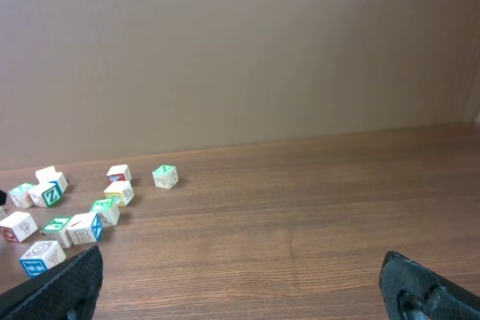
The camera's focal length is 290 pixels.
distance gripper fingertips→the pale cube located at (44, 256)? Tell me briefly.
Answer: Around 33.6 centimetres to the pale cube located at (44, 256).
Give the lateral move that would center the gripper on the green-faced cube located at (53, 232). Tell me briefly.
Answer: For the green-faced cube located at (53, 232): 24.5 centimetres left.
how far ahead along the gripper direction is the green-faced cube located at (53, 232)
Tell me briefly.
Answer: 22.3 centimetres from the fingertips.
